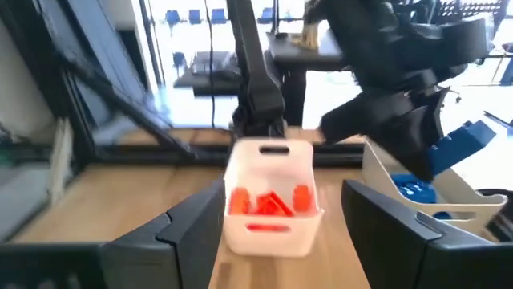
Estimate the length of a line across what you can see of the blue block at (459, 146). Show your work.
Physical span ≈ 2.7 cm
Edges: (451, 132), (466, 158)
Span in pixels = √((466 − 451)² + (158 − 132)²) = 30 px
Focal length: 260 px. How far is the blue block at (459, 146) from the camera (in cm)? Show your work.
Depth = focal length × physical span / span in pixels = 260 × 2.7 / 30 = 23.4 cm
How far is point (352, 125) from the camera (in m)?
0.249
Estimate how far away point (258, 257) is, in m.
0.356
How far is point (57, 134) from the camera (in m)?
0.506
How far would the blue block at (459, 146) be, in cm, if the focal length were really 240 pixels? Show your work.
Depth = focal length × physical span / span in pixels = 240 × 2.7 / 30 = 21.6 cm
